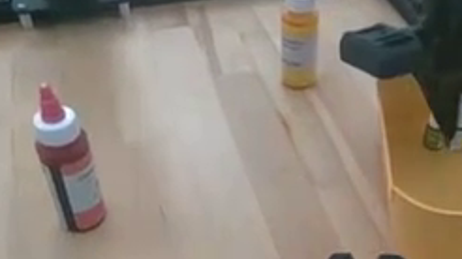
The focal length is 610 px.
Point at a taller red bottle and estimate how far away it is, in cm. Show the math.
Position in the image: (61, 141)
Opposite edges: (43, 165), (89, 149)
Apparent size = √((89 - 43)² + (165 - 149)²) = 49 px
True size ≈ 3.3 cm
Depth = focal length · true size / apparent size = 610 · 3.3 / 49 = 41.1 cm
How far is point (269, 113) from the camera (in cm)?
57.8
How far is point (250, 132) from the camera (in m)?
0.56
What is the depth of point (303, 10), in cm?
55.5
